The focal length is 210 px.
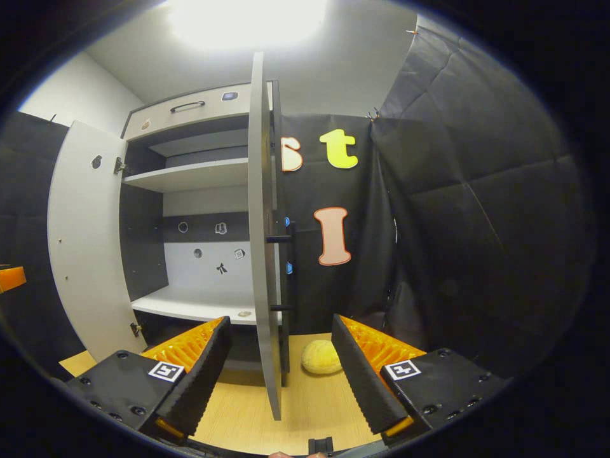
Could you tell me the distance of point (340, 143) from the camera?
3.174 ft

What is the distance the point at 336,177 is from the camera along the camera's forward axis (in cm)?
92.9

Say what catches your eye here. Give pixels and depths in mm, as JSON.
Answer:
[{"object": "yellow ball", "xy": [321, 357], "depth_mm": 477}]

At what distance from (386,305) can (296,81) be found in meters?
1.55

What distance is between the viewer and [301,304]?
0.83m

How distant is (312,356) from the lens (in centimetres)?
48.7

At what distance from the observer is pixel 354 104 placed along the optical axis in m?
1.03

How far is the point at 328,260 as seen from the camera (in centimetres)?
86.2

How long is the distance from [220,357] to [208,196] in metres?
0.59

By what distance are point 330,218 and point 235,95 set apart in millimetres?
660

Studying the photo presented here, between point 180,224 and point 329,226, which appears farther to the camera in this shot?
point 329,226

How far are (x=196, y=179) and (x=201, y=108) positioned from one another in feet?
0.81

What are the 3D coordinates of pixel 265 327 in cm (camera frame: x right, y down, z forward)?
(-3.6, 11.1, 17.7)

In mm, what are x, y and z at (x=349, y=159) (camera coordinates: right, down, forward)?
(233, -393, 956)

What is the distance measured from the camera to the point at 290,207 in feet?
2.85

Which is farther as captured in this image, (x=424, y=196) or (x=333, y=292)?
(x=333, y=292)

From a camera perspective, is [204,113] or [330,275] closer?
[204,113]

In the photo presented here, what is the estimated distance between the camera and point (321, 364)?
0.46m
